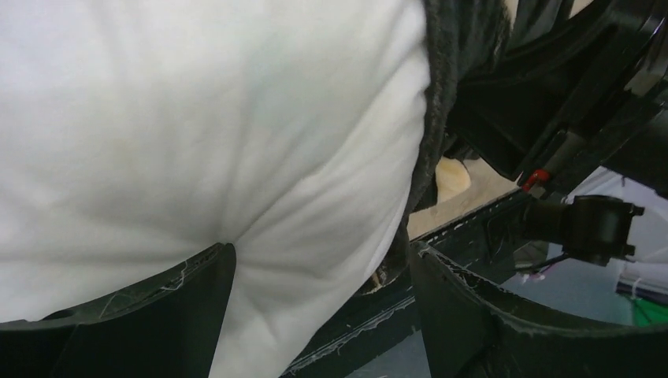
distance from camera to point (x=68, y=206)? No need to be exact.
107 mm.
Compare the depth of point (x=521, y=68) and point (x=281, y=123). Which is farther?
Point (x=521, y=68).
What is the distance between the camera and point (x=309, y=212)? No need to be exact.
151 mm.
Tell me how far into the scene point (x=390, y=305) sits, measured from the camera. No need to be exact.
430 mm.
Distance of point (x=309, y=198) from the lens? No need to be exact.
151 mm.
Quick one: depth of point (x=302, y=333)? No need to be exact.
165 mm.
